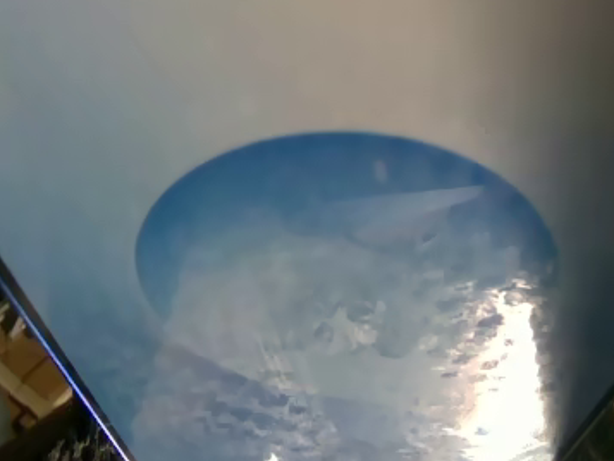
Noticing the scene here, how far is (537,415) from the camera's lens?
0.244 feet

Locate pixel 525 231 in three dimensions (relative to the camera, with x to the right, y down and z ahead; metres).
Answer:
(0.022, 0.000, 0.054)

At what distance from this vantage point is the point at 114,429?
0.088 metres

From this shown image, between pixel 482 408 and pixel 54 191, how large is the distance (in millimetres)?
59

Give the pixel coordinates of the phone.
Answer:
(341, 262)

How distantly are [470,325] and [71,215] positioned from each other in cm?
4.5

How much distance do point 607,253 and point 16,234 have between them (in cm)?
6.2

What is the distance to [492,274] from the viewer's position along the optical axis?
0.058 m

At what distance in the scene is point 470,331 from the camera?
0.064 metres

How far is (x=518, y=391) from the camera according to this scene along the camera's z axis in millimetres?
71

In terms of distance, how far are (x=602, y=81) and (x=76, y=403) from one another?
8.5 centimetres

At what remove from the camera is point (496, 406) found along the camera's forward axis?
74 millimetres

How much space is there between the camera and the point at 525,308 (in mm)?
61

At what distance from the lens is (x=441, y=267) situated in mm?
59

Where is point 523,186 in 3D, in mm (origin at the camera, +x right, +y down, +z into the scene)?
(20, -4, 51)
